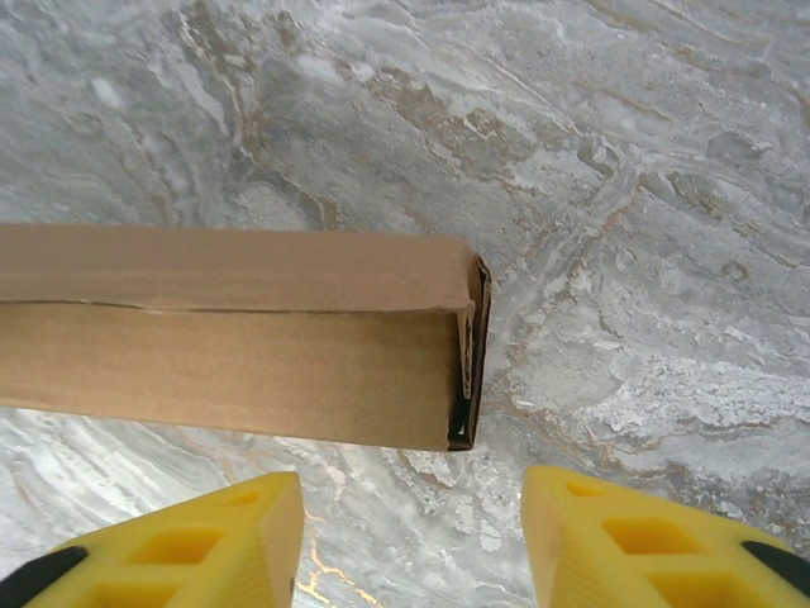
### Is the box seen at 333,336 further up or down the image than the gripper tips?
up

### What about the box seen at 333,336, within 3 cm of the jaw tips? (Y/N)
N

